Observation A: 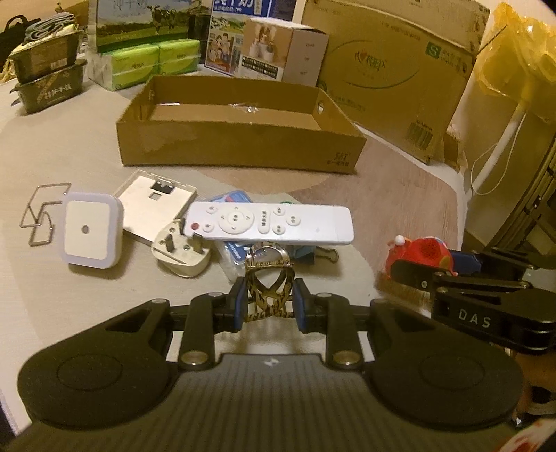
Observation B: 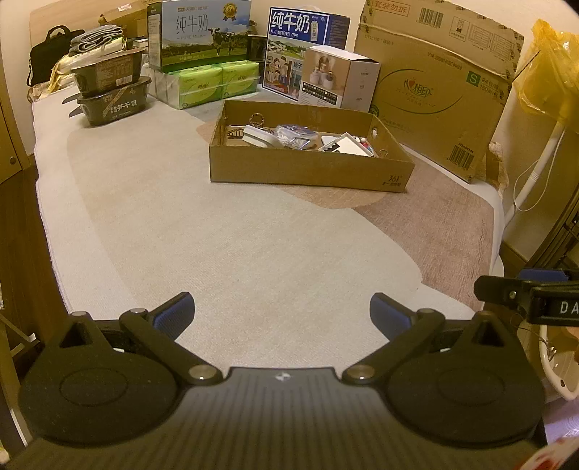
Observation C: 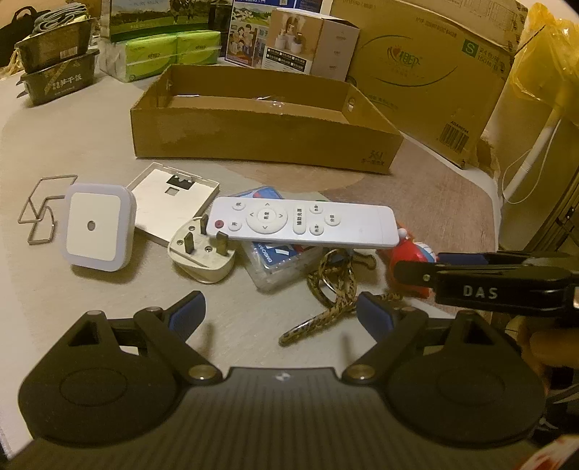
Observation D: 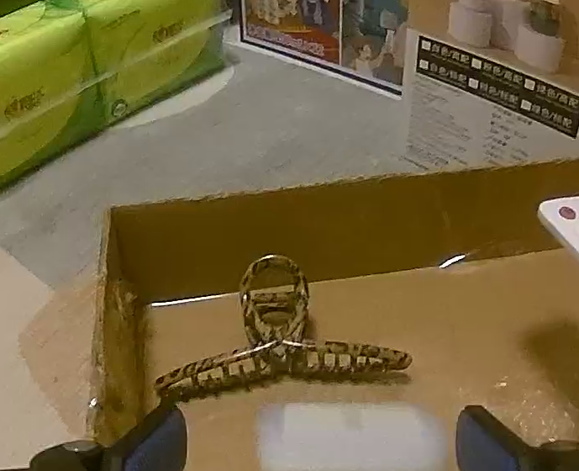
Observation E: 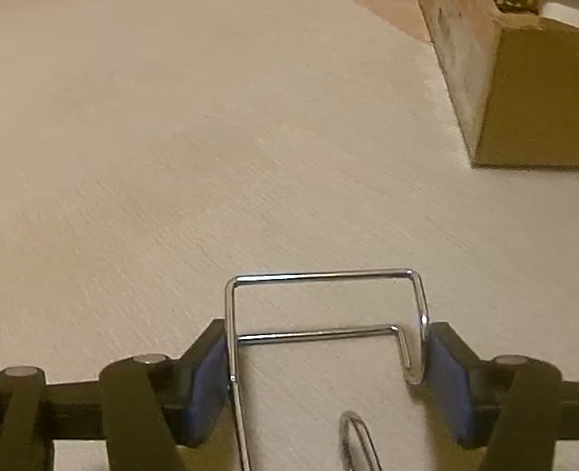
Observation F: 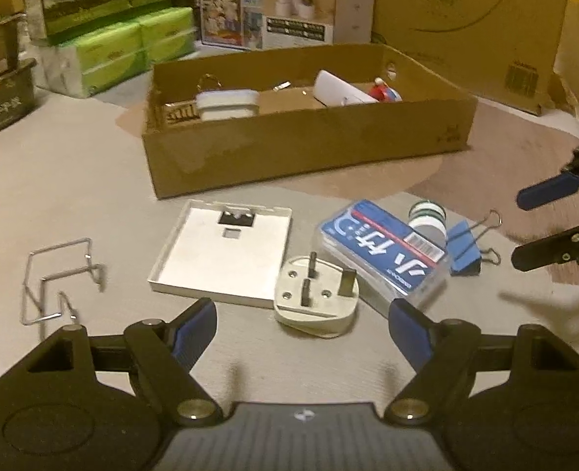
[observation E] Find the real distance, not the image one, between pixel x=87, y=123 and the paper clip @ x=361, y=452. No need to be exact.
0.19m.
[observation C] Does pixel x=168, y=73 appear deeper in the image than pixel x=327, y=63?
Nope.
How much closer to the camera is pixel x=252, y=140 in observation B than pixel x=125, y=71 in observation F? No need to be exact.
0.09m.
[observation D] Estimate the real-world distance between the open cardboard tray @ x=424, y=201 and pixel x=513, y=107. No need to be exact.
0.09m.
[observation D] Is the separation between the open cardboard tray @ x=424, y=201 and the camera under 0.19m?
Nope.
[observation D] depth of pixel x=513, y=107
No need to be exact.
0.33m.
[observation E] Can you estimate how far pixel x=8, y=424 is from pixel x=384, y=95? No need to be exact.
0.23m.
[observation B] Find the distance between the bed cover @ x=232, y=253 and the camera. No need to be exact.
0.32m.
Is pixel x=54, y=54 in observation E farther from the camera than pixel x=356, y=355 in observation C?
Yep.
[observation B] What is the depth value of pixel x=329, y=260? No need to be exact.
0.33m.
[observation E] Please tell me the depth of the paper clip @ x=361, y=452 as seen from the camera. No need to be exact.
0.15m.
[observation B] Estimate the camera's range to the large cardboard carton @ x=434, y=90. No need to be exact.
0.48m.
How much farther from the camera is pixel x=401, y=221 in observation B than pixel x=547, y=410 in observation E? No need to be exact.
0.32m.
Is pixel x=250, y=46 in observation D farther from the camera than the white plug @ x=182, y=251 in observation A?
Yep.
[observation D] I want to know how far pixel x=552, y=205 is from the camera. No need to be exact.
0.23m.
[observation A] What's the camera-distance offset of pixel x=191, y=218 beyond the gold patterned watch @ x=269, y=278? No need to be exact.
0.08m.
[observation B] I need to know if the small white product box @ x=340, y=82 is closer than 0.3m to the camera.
Nope.
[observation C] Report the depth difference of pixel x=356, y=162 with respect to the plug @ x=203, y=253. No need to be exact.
0.14m.
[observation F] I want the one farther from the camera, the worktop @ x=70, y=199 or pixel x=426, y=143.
Pixel x=426, y=143.
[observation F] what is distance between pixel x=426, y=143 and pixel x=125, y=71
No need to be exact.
0.49m.
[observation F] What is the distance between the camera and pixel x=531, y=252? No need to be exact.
0.20m.
